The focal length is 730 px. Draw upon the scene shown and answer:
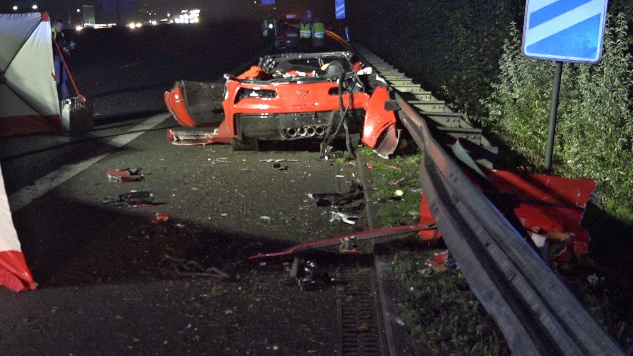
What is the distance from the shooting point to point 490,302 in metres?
3.39

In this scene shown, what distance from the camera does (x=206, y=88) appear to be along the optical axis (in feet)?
38.4

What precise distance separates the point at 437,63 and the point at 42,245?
15.8 m

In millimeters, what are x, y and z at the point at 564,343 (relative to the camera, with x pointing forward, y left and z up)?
(2601, -886, -592)

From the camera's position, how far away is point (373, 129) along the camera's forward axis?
914 centimetres

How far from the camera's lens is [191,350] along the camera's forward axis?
4.10 m

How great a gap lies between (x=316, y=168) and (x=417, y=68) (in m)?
15.7

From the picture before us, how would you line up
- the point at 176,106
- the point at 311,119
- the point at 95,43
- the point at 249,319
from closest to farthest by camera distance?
the point at 249,319
the point at 311,119
the point at 176,106
the point at 95,43

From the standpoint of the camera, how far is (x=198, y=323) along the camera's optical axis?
447 cm

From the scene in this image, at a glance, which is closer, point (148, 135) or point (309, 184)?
point (309, 184)

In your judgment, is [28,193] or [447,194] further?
[28,193]

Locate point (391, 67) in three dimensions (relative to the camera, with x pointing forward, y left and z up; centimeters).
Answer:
(1663, -171, 252)

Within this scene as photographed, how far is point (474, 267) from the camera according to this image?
370cm

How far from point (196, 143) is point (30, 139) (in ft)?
9.05

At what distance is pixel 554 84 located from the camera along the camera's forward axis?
597 cm

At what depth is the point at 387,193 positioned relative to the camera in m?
7.48

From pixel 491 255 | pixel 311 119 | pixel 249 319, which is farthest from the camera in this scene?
pixel 311 119

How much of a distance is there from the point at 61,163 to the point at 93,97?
29.7 ft

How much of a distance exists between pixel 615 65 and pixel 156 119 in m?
9.19

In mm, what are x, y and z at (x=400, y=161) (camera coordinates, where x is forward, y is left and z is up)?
(9218, -1061, 214)

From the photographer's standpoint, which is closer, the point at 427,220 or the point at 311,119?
the point at 427,220

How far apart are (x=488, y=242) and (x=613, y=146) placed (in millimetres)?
3597

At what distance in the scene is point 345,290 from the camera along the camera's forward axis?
498cm
